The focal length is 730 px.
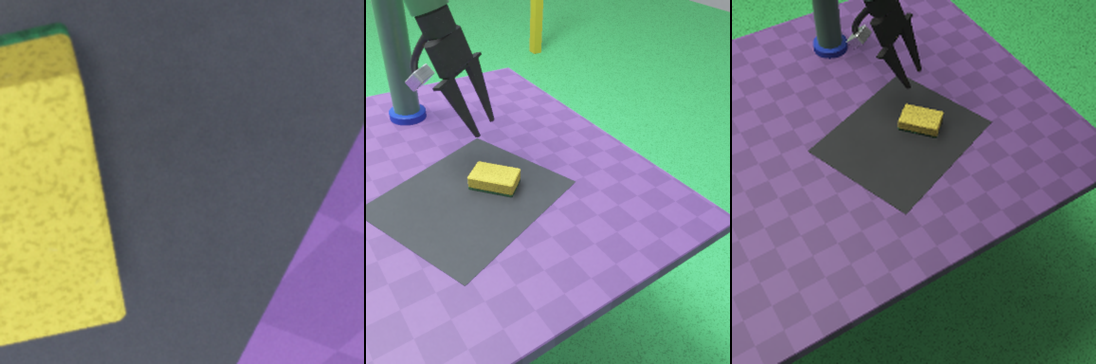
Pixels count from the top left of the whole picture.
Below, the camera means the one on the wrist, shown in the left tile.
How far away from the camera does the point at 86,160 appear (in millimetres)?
194

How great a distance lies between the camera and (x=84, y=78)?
8.44 inches

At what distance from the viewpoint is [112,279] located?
0.223 meters

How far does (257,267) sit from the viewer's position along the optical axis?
0.280m

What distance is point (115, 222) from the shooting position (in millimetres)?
250

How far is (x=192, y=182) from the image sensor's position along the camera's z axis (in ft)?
0.813

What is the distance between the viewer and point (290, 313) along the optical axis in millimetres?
304

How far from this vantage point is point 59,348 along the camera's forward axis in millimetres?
283
